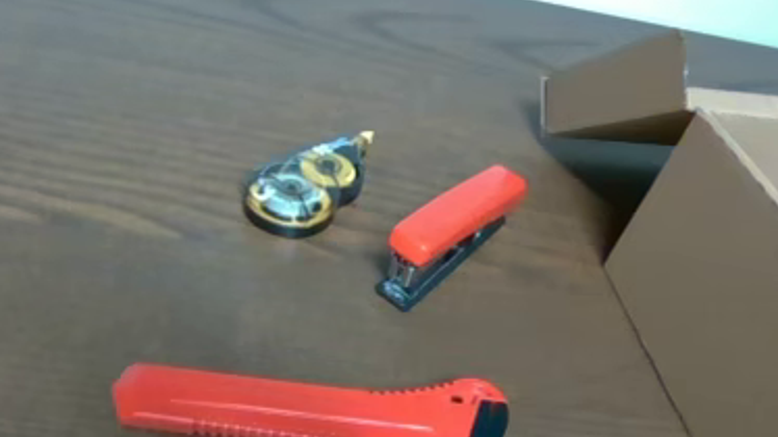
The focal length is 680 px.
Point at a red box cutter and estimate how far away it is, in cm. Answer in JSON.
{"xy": [308, 415], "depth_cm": 24.6}
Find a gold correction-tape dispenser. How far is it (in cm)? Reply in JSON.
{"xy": [306, 190], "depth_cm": 33.4}
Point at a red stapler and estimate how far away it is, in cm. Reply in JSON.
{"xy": [448, 234], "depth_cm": 29.4}
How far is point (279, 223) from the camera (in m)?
0.323
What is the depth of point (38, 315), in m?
0.267
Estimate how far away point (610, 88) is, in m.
0.350
